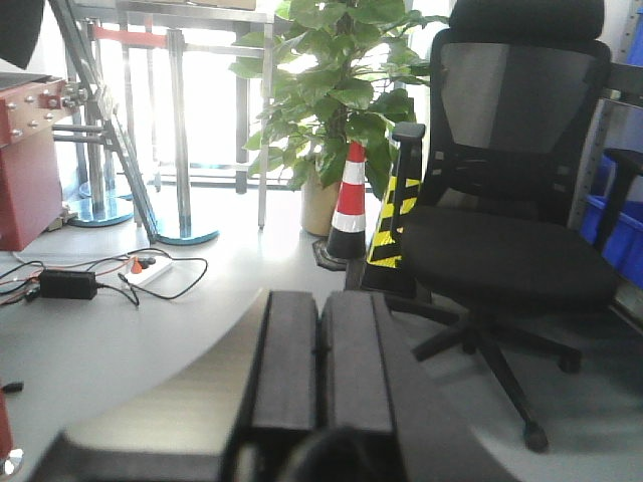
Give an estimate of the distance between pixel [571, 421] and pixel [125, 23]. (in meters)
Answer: 1.99m
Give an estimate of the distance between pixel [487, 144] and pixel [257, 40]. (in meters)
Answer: 1.08m
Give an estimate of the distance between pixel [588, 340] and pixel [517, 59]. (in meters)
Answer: 0.94m
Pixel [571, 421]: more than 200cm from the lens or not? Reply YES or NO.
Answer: NO
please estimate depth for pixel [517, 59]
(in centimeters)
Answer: 140cm
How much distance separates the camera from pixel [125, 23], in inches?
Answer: 79in
